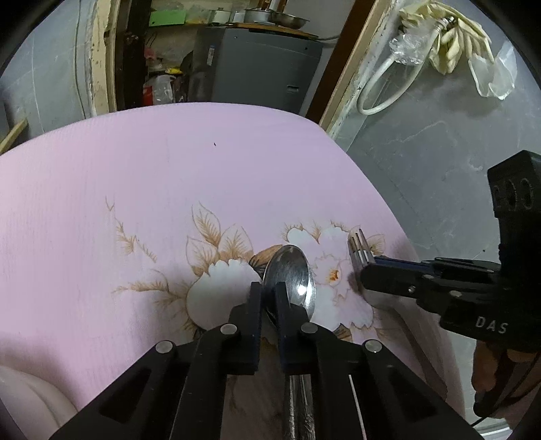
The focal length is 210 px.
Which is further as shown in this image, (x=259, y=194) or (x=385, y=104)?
(x=385, y=104)

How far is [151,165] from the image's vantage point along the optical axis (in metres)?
0.15

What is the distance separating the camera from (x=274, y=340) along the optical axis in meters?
0.11

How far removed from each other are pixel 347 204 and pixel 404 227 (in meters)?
0.57

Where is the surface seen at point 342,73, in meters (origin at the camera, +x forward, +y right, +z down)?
(0.504, 0.249, -0.539)

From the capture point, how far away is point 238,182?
172mm

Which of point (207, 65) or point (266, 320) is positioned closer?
point (266, 320)

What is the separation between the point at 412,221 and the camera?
1.884ft

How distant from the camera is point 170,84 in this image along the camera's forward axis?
3.206 feet

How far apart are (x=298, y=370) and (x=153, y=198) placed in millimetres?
148

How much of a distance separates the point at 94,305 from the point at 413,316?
23.6cm

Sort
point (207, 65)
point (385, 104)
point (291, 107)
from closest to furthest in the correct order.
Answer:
1. point (385, 104)
2. point (207, 65)
3. point (291, 107)

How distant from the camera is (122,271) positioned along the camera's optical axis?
10.9cm

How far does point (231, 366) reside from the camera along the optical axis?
0.07m

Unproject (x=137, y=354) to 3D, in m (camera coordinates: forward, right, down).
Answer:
(0.086, -0.073, 0.066)

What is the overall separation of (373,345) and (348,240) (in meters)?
0.12

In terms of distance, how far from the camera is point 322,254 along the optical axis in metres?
0.16
